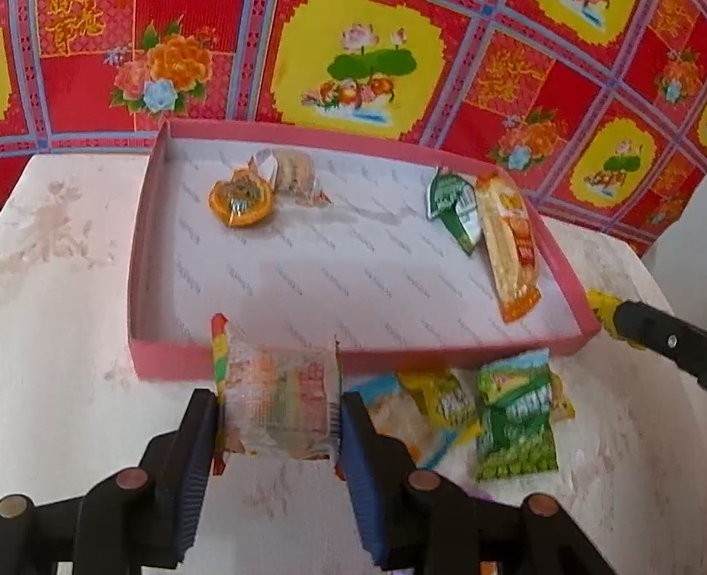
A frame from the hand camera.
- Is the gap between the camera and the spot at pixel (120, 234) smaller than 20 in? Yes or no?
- Yes.
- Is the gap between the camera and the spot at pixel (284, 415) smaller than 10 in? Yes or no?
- Yes.
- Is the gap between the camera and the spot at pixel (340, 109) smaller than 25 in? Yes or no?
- Yes.
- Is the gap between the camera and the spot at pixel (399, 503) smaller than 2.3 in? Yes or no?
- No.
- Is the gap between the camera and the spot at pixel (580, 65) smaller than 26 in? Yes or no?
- Yes.
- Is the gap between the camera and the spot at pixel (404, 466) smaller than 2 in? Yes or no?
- No.
